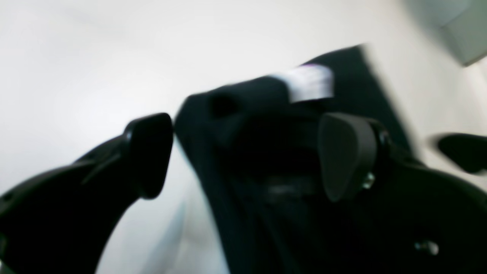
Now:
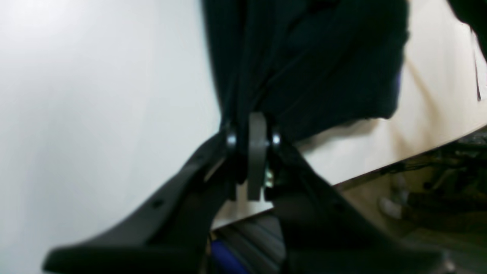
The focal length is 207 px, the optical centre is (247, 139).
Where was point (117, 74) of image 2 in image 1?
out of view
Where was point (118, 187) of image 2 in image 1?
out of view
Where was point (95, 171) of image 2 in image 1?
out of view
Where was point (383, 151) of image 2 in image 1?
out of view
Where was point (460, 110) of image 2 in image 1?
out of view
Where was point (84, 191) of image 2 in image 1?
out of view
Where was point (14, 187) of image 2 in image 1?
out of view
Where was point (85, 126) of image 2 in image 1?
out of view
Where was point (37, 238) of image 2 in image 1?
out of view
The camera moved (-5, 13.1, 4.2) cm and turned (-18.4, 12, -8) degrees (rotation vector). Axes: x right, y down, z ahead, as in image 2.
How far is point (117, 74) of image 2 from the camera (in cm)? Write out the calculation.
Match in image 1: out of view, so can't triangulate
Depth ≈ 11.6 cm
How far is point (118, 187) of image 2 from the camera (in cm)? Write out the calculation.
Match in image 1: out of view, so can't triangulate
Depth ≈ 11.7 cm
